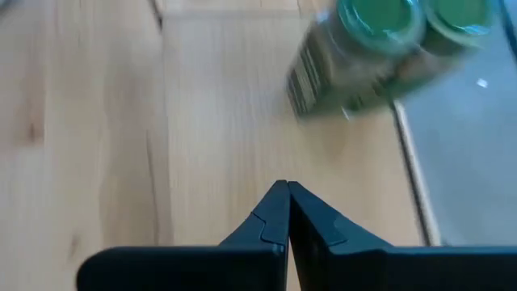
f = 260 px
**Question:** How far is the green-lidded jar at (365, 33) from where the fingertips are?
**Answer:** About 0.085 m

